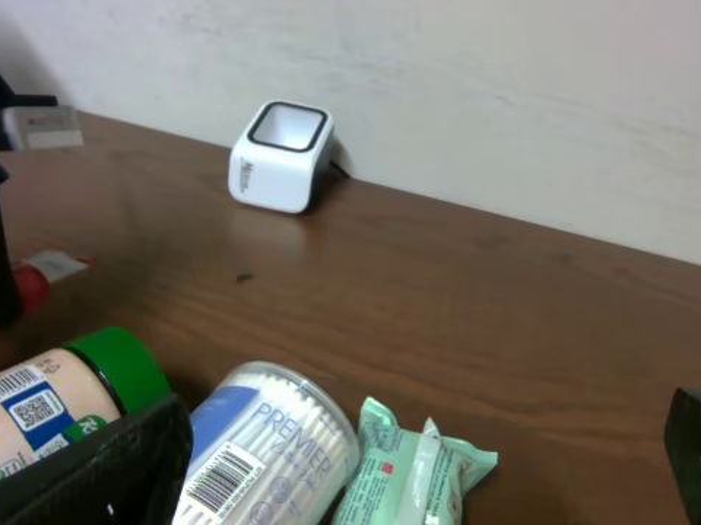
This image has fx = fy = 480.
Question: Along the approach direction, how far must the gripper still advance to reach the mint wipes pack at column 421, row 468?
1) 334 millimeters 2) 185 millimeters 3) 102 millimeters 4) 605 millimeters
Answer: 3)

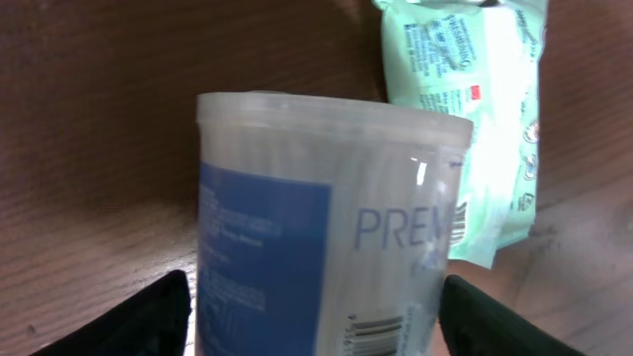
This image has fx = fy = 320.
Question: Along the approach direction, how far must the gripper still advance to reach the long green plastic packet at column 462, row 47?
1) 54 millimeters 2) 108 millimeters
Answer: 1)

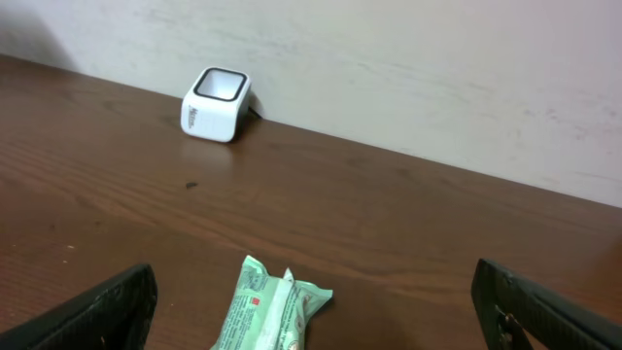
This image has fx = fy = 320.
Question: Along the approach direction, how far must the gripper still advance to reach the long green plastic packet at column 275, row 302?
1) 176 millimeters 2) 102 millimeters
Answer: 2)

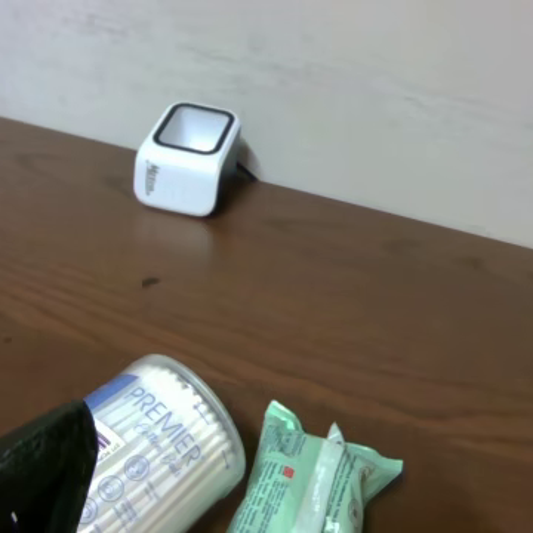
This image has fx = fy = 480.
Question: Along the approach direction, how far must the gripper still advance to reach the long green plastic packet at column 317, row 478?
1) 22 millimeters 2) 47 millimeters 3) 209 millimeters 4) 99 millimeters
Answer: 4)

